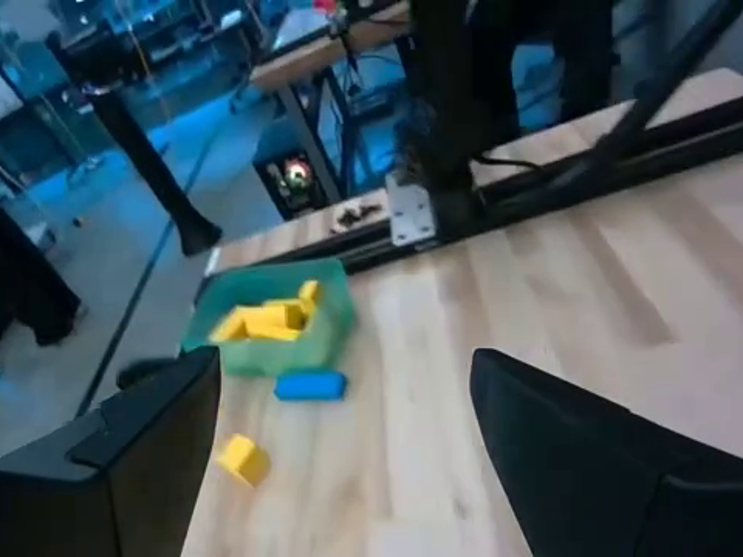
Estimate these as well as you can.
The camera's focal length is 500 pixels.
**Question:** Would the fingers be to the right of the yellow cube seen at (242, 458) in this picture?
A. Yes
B. No
**Answer:** A. Yes

**Question:** Moving 50 centimeters along the pointing direction, do the gripper's fingertips overshoot the yellow cube seen at (242, 458)?
A. Yes
B. No
**Answer:** A. Yes

